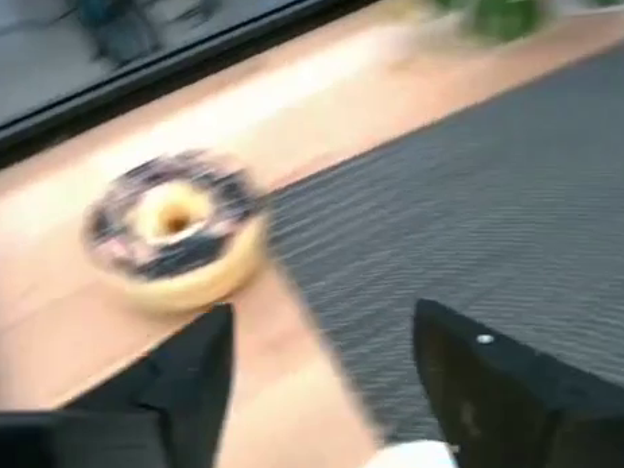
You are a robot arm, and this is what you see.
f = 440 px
Does the brown-iced donut lie left or right of the jaws?

Left

How much further along its pointing direction must the tool tip go to reach the level of the brown-iced donut (millimeters)?

Approx. 88 millimetres

